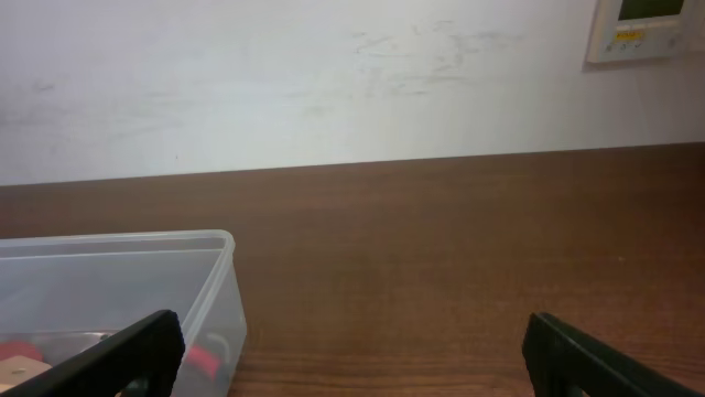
Input: Out of point (115, 320) and point (429, 120), which one is the farther away?
Output: Point (429, 120), I'd say.
Input: whats closer to the camera point (95, 264) or point (272, 47)
Output: Point (95, 264) is closer.
Input: Estimate the real-world distance between point (284, 345) and point (600, 371).
Output: ~27.6 cm
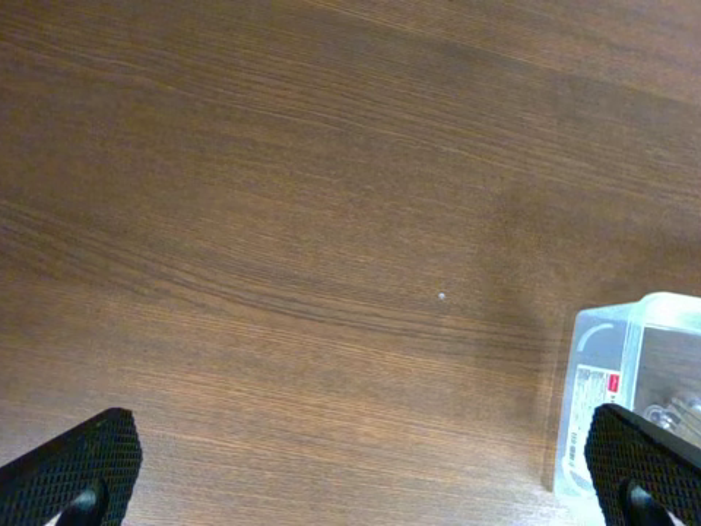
Input: Out of point (383, 482) and point (617, 22), which one is the farther away?
Output: Point (617, 22), I'd say.
Input: Estimate the real-world distance between point (383, 482) and point (354, 333).
Output: ~12.1 cm
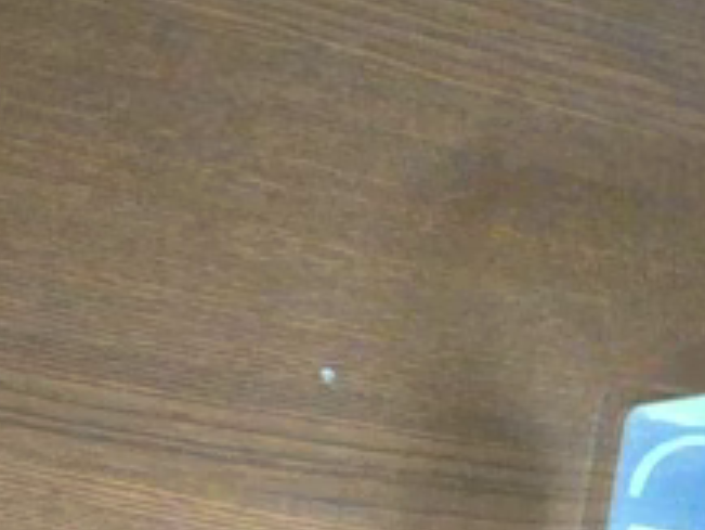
Input: Out of point (89, 385) and point (612, 388), which one is the farther away?
Output: Point (612, 388), I'd say.
Input: Estimate the real-world distance between point (261, 206) and point (371, 69).
Output: ~7.2 cm
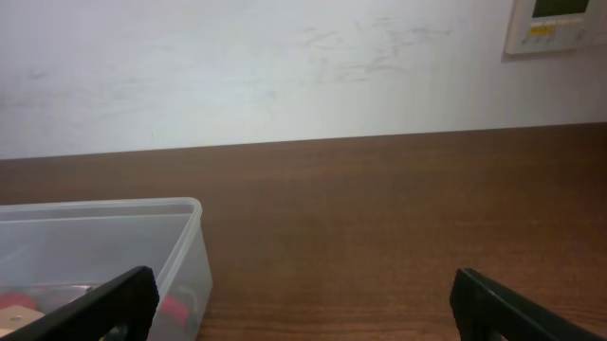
Input: Out of point (85, 121) and point (527, 265), which one is the farther away?
Output: Point (85, 121), I'd say.
Input: Estimate the real-world distance between point (85, 121) and point (527, 265).
Output: ~78.0 cm
